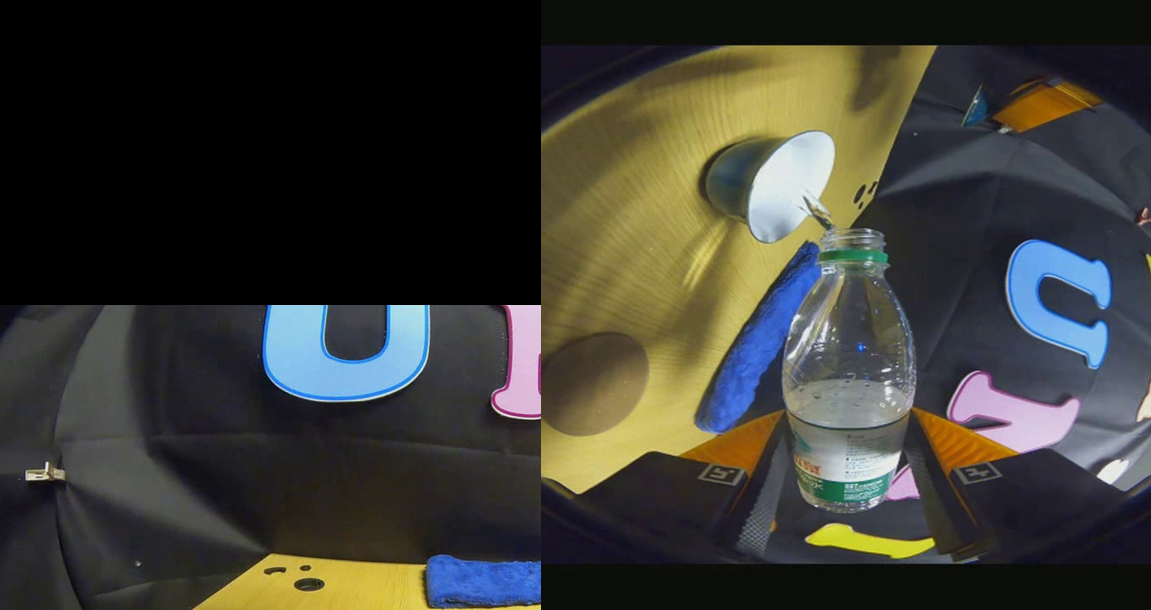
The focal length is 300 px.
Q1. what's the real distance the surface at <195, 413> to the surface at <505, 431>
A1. 56.0 cm

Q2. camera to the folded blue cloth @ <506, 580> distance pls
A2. 32.0 cm

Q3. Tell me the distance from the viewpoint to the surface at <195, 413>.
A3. 55.7 cm

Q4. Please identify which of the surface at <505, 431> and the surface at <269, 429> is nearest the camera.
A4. the surface at <505, 431>

